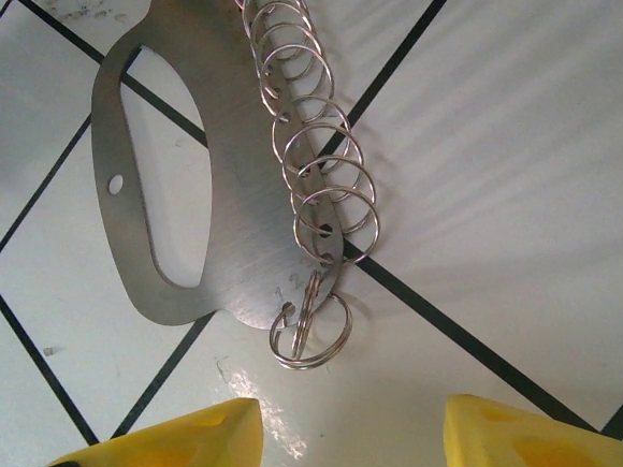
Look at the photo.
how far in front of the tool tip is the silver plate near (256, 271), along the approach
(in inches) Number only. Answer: 1.8
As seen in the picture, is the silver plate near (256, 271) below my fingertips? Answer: no
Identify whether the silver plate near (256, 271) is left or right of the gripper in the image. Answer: left
